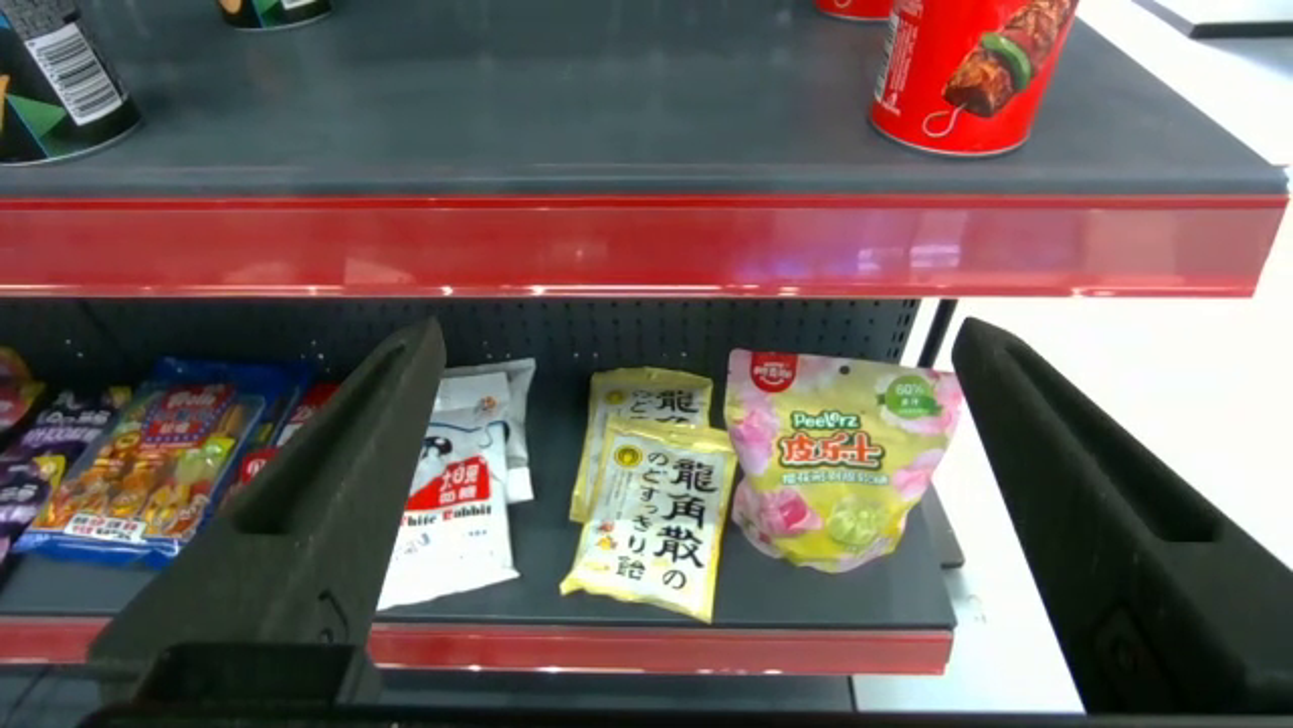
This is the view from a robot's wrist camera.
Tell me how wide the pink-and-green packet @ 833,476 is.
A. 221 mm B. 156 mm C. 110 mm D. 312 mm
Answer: B
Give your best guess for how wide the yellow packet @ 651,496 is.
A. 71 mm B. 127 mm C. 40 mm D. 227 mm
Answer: B
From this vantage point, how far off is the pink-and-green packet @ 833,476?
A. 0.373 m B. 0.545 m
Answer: B
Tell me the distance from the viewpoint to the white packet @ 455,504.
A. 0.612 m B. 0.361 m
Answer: A
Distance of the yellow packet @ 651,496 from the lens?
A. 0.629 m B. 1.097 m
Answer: A
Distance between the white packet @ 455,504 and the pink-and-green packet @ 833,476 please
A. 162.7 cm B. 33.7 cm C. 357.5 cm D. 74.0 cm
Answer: B
